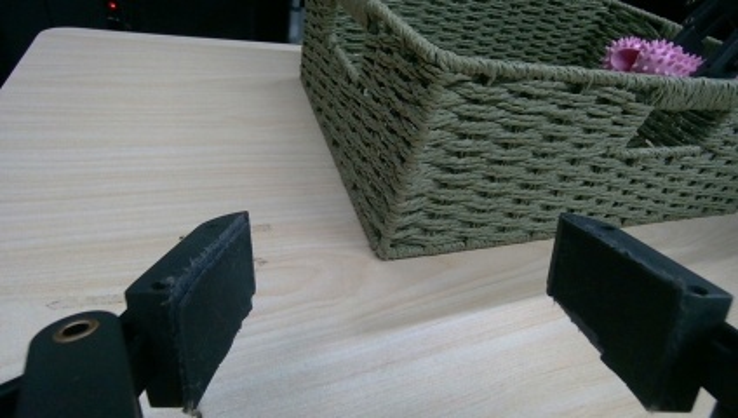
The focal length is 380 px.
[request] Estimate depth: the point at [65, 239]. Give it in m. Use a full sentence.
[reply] Seen from the camera, the point at [65, 239] lies at a depth of 0.203m.
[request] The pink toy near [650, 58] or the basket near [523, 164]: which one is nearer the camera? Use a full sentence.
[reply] Weighing the pink toy near [650, 58] against the basket near [523, 164] for camera distance, the nearer is the basket.
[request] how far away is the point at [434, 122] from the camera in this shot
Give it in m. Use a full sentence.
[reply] The estimated depth of the point at [434, 122] from the camera is 0.181m.
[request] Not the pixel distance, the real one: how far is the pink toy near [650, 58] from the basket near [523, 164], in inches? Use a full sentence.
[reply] The real-world distance between the pink toy near [650, 58] and the basket near [523, 164] is approximately 5.4in.
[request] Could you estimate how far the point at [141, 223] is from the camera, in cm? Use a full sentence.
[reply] Along the camera's viewing axis, the point at [141, 223] is 22.0cm out.
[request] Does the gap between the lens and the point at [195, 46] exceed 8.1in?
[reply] yep
